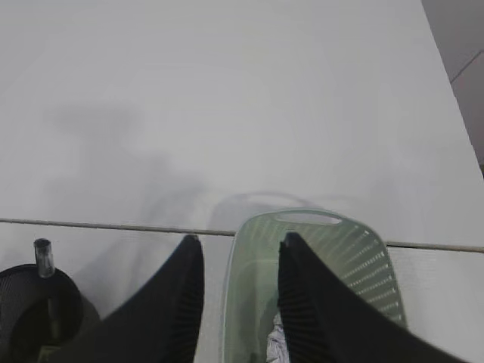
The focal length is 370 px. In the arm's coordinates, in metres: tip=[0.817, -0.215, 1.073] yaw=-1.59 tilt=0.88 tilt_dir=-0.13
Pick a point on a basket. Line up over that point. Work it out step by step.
Basket: at (349, 255)
Where the gripper would land: (197, 314)
Error right in the image ~ 0.149 m
Error up in the image ~ 0.050 m
Image right, in the arm's axes = (cos(yaw), sin(yaw)) = (cos(-1.59), sin(-1.59)) = (-0.019, -1.000)
Image up, in the arm's axes = (-sin(yaw), cos(yaw)) = (1.000, -0.019)
Move = error right * image right + error up * image up = 0.149 * (-0.019, -1.000) + 0.050 * (1.000, -0.019) = (0.047, -0.150) m
Goal = tip + move = (0.817, -0.215) + (0.047, -0.150) = (0.864, -0.365) m
Length of the move = sqrt(0.047**2 + (-0.150)**2) = 0.157 m
Lined up before the move (within 0.02 m)? 0.157 >= 0.02, so no
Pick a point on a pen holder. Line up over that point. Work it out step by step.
Pen holder: at (34, 303)
Where the gripper would land: (197, 314)
Error right in the image ~ -0.152 m
Error up in the image ~ 0.009 m
Image right, in the arm's axes = (cos(yaw), sin(yaw)) = (cos(-1.59), sin(-1.59)) = (-0.019, -1.000)
Image up, in the arm's axes = (-sin(yaw), cos(yaw)) = (1.000, -0.019)
Move = error right * image right + error up * image up = -0.152 * (-0.019, -1.000) + 0.009 * (1.000, -0.019) = (0.012, 0.152) m
Goal = tip + move = (0.817, -0.215) + (0.012, 0.152) = (0.829, -0.063) m
Length of the move = sqrt(0.012**2 + 0.152**2) = 0.152 m
Lined up before the move (within 0.02 m)? 0.152 >= 0.02, so no
